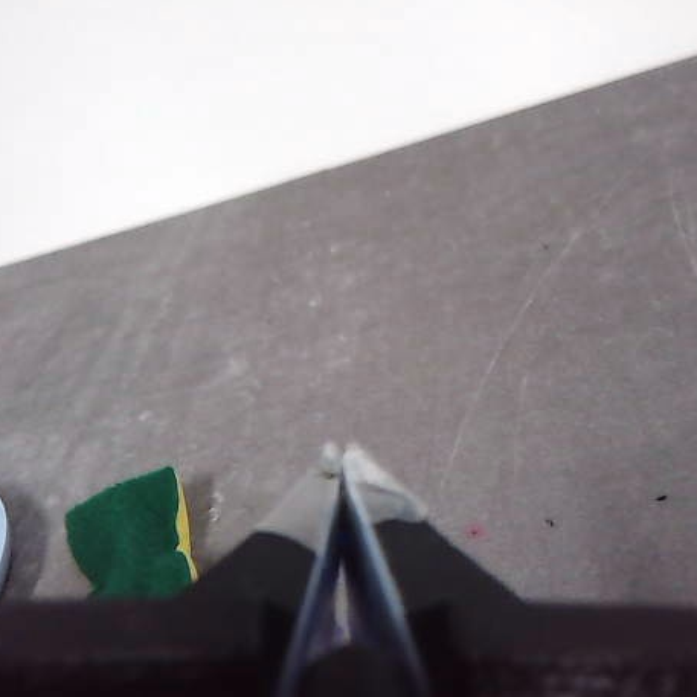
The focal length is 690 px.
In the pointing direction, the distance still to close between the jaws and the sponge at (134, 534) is 19.4 cm.
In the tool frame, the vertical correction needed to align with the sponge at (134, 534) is 16.4 cm down.
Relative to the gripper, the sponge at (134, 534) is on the left.
